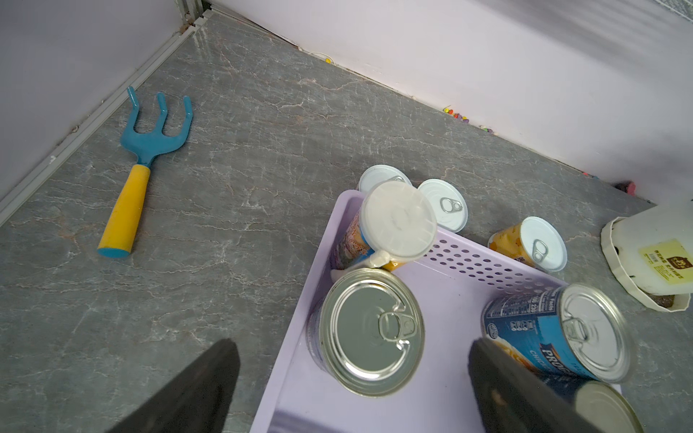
line length the spot at pixel <613, 241> to the spot at pixel <558, 324> (centimetres) = 34.1
line length the spot at pixel <321, 415> to the spot at pixel <237, 247> (centimetres) = 19.3
line length the spot at pixel <175, 210> to the spot at pixel <583, 268> (centimetres) = 63.5
